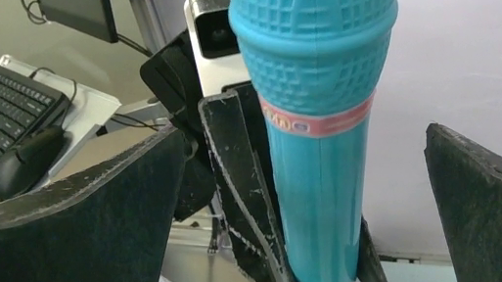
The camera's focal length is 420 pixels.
Give me the side offset to the microphone at x=313, y=44, measured from the fingertips. Give it in cm. Answer: About 0.2 cm right, I think.
Looking at this photo, what's the depth of the microphone at x=313, y=44, in cm? Answer: 9.6 cm, roughly.
